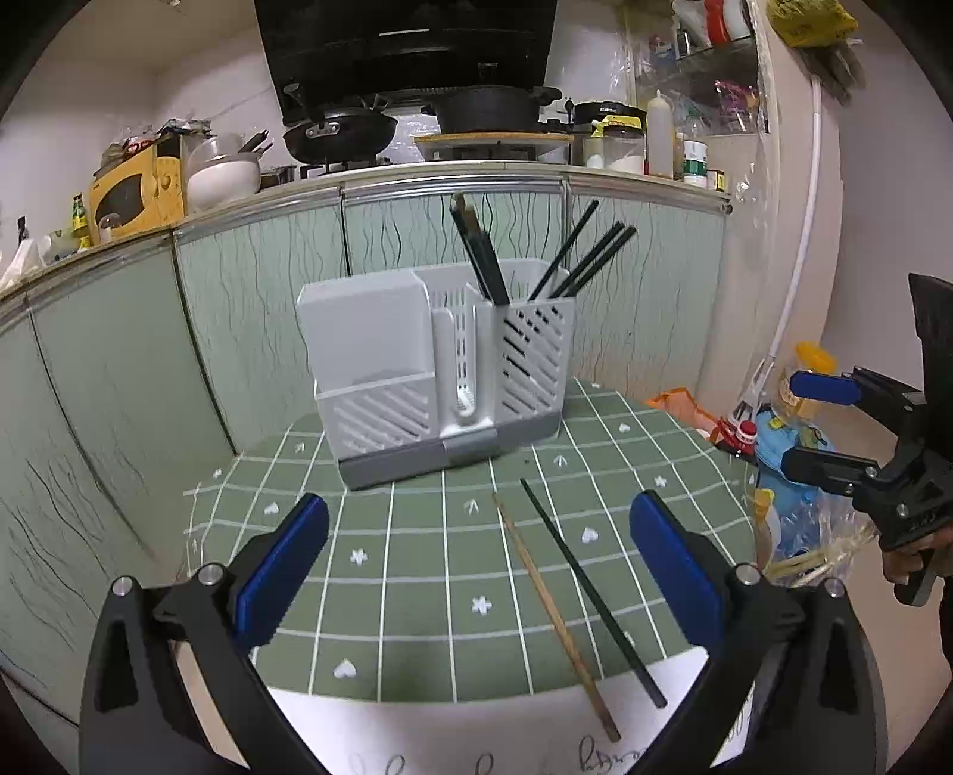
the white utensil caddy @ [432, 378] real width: 24.0 centimetres
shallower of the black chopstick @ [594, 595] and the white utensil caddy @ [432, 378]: the black chopstick
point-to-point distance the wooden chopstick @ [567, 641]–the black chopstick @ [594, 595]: 4.4 centimetres
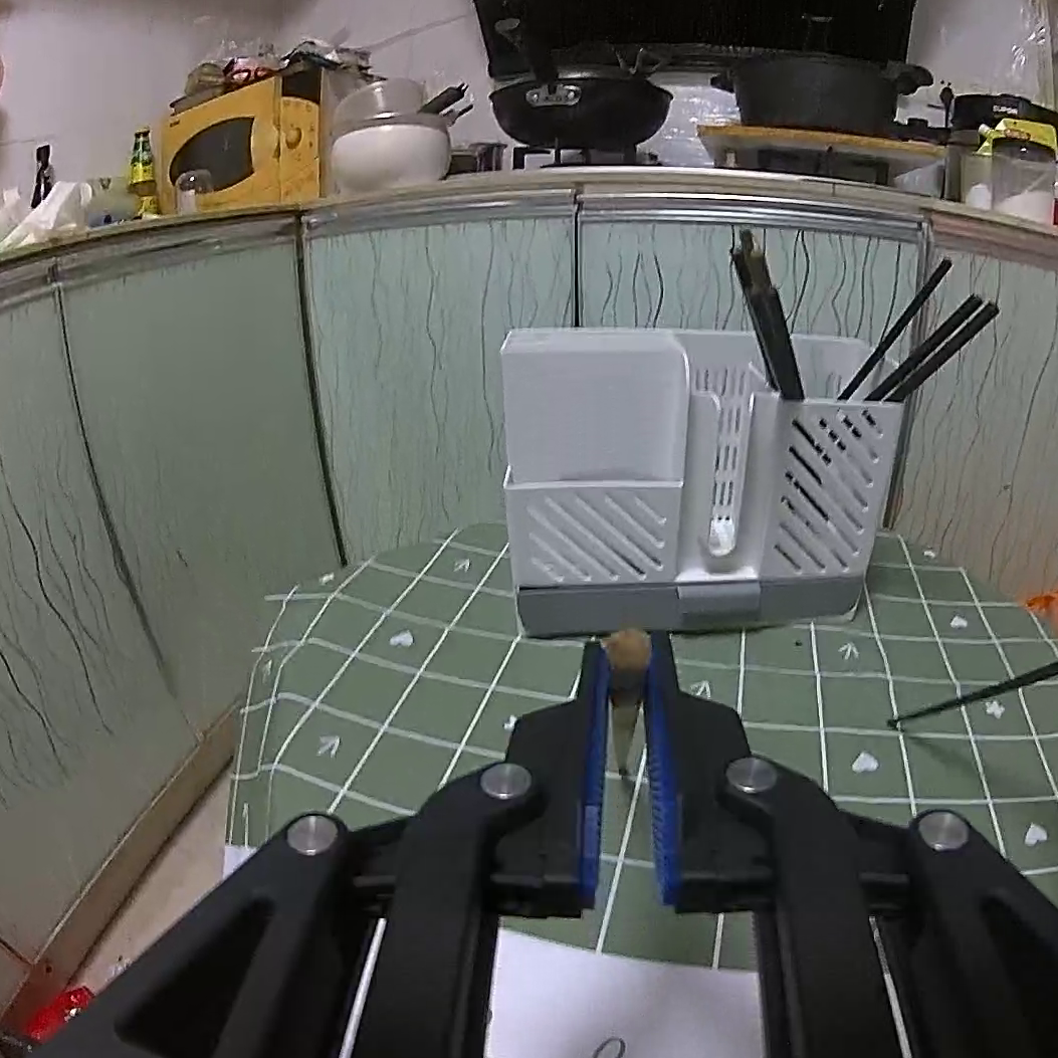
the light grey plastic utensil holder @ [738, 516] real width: 24.1 centimetres
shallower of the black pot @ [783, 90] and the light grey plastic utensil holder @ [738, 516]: the light grey plastic utensil holder
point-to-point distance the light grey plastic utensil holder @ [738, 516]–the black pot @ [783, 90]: 82.5 centimetres
